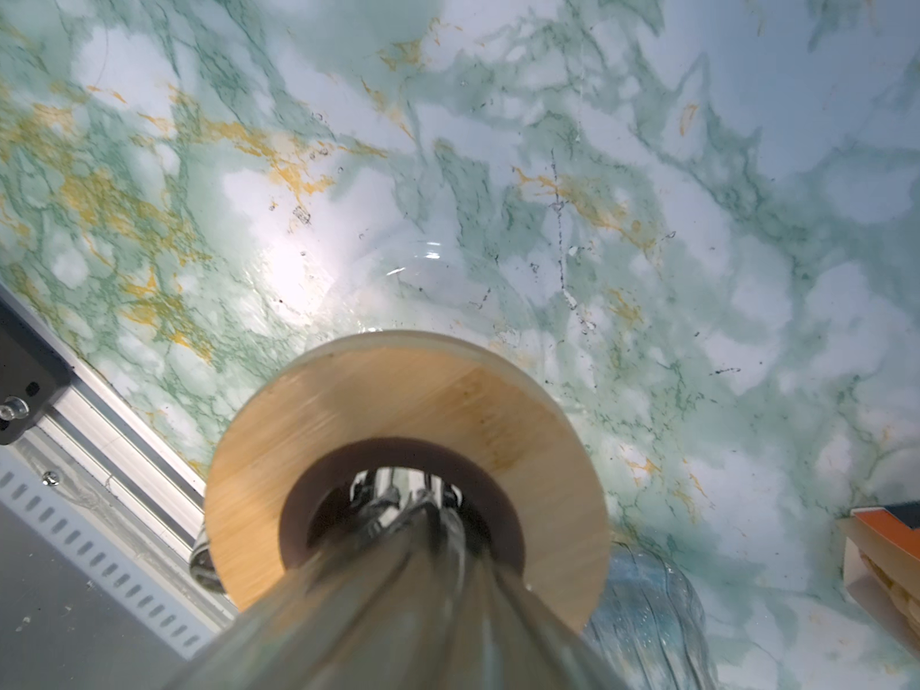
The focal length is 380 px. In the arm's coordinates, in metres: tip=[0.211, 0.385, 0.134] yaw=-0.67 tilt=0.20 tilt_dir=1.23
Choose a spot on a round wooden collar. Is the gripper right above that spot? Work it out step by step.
Round wooden collar: pixel (387, 384)
Where the gripper would land: (432, 369)
Offset right in the picture ≈ -0.007 m
Offset up in the picture ≈ 0.042 m, after correcting for the viewing angle (in raw pixels, the point is below the landing spot)
Picture right, in the arm's axes = (cos(yaw), sin(yaw)) = (cos(-0.67), sin(-0.67)) = (0.784, -0.621)
Picture up, in the arm's axes = (-sin(yaw), cos(yaw)) = (0.621, 0.784)
Move = offset right × picture right + offset up × picture up = -0.007 × (0.784, -0.621) + 0.042 × (0.621, 0.784) = (0.021, 0.037) m
Goal = tip + move = (0.211, 0.385) + (0.021, 0.037) = (0.232, 0.422) m
Distance to move = √(0.021² + 0.037²) = 0.043 m
Lined up (within 0.02 m)? 0.043 ≥ 0.02, so no
